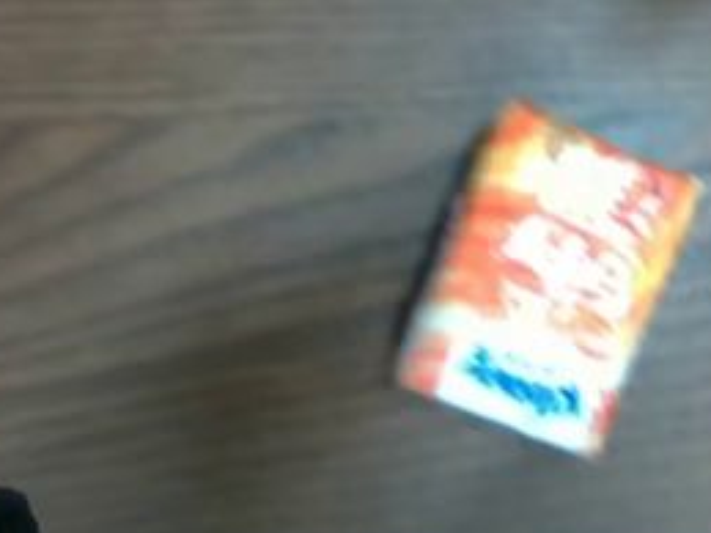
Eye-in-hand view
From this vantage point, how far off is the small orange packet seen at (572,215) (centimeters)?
21.5 cm
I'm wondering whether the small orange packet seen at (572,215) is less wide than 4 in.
yes
